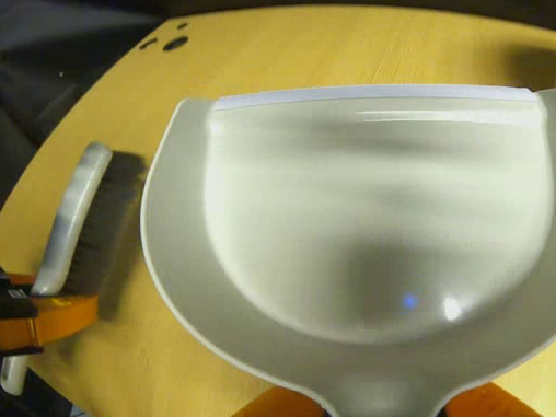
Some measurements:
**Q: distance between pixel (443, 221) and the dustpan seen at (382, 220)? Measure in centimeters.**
2.8

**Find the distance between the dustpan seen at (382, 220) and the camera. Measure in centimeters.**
15.0

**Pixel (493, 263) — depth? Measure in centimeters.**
12.6

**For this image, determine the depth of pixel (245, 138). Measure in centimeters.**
17.7

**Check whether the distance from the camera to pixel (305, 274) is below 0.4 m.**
yep

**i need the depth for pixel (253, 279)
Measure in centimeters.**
15.9

